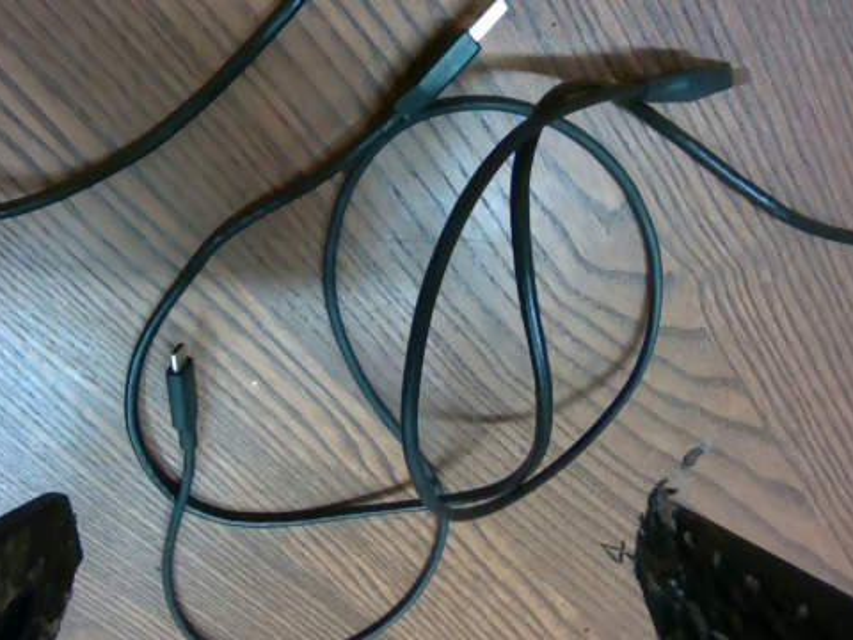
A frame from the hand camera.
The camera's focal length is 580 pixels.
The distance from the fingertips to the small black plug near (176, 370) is 12.4 cm.
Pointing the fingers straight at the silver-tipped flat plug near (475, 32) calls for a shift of 3.2 cm right and 7.4 cm up.
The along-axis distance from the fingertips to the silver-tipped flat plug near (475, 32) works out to 10.7 cm.
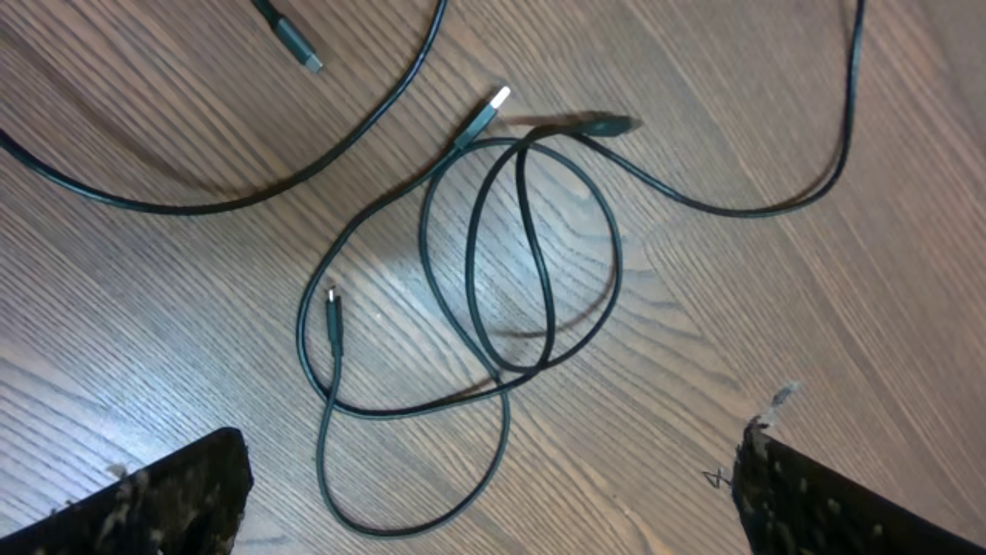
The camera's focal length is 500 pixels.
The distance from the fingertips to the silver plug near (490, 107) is 21.1 cm.
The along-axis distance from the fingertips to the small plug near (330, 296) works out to 16.6 cm.
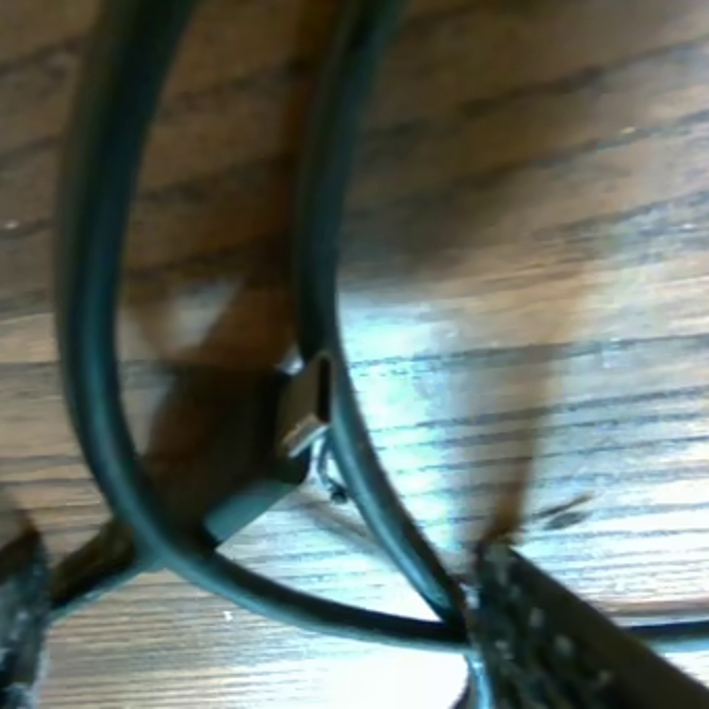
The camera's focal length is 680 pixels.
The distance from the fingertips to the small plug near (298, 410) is 3.6 cm.
